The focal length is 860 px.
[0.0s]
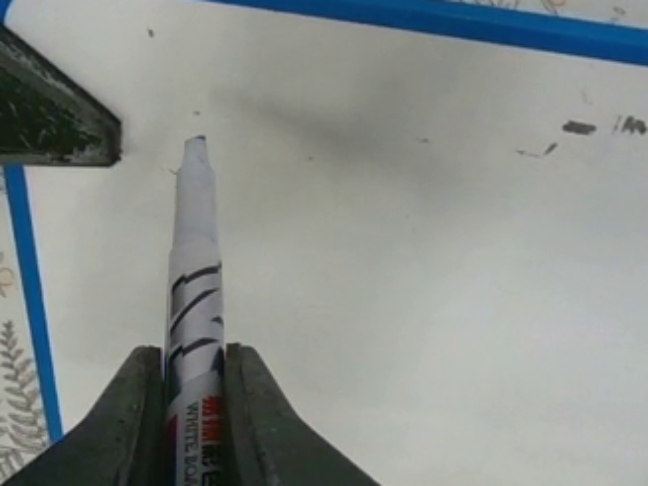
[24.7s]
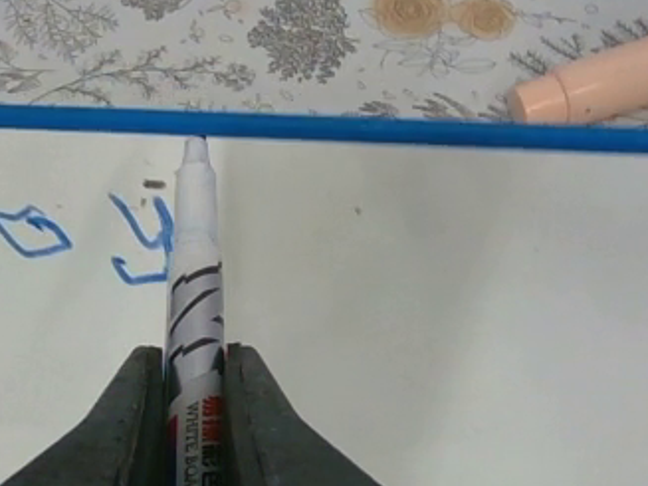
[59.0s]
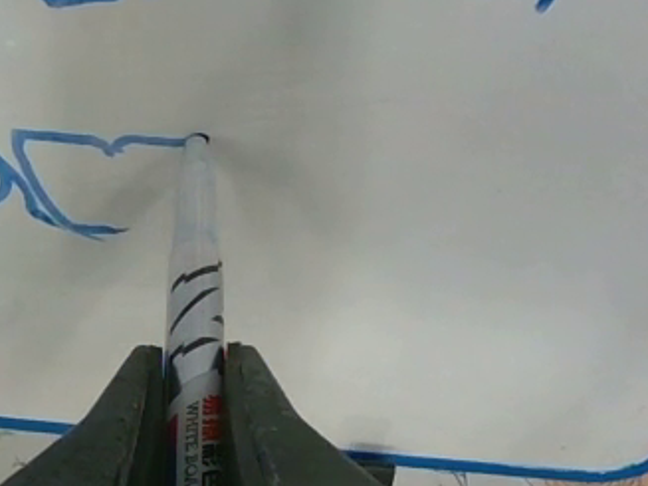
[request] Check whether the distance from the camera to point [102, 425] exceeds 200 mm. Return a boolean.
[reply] false
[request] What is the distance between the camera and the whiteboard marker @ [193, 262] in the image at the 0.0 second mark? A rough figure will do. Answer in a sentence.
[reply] The estimated depth of the whiteboard marker @ [193, 262] in the image at the 0.0 second mark from the camera is 150 mm.
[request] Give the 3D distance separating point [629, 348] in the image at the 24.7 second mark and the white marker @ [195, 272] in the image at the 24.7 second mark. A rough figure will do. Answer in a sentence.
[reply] Measured in 3D, the distance from point [629, 348] in the image at the 24.7 second mark to the white marker @ [195, 272] in the image at the 24.7 second mark is 129 mm.
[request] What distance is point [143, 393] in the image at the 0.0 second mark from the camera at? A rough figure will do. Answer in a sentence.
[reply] Point [143, 393] in the image at the 0.0 second mark lies at roughly 117 mm from the camera.
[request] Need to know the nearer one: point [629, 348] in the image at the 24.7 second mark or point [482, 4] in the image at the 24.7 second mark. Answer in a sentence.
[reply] Between point [629, 348] in the image at the 24.7 second mark and point [482, 4] in the image at the 24.7 second mark, the lens is nearest to point [629, 348] in the image at the 24.7 second mark.
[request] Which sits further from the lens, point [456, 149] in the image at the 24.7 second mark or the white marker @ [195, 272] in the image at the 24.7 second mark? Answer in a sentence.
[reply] Of the white marker @ [195, 272] in the image at the 24.7 second mark and point [456, 149] in the image at the 24.7 second mark, the one farther from the camera is point [456, 149] in the image at the 24.7 second mark.
